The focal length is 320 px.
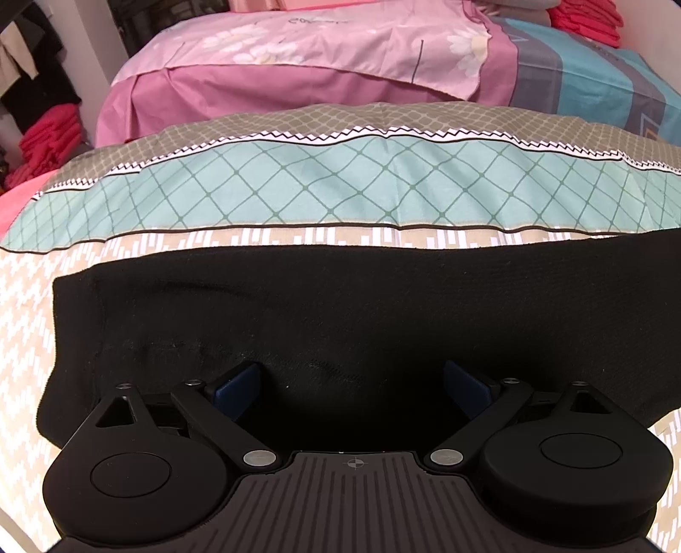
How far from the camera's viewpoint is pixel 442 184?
0.652 ft

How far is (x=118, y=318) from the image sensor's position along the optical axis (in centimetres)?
16.5

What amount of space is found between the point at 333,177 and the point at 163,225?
128 mm

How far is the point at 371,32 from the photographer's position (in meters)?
0.502

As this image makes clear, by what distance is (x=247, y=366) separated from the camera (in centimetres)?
13.0

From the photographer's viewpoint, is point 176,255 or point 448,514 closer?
point 448,514

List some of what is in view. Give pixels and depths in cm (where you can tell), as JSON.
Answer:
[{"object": "black pants", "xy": [340, 310], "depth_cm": 16.2}, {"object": "patterned bedspread", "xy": [25, 323]}]

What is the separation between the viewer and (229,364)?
152 millimetres

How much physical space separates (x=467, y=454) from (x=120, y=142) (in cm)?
92.1

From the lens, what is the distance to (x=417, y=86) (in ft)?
1.846

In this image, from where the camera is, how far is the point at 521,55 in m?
0.476

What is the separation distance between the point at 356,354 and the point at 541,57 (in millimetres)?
760

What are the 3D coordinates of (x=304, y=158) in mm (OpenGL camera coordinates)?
(-35, 95, -217)

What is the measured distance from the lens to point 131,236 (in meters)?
0.195

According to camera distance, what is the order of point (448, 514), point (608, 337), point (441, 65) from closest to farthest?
point (448, 514)
point (608, 337)
point (441, 65)

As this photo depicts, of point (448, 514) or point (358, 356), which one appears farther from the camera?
point (358, 356)

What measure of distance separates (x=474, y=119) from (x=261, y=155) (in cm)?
18.2

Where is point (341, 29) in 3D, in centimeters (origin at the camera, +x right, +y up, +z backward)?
(-2.3, 57.4, -53.1)
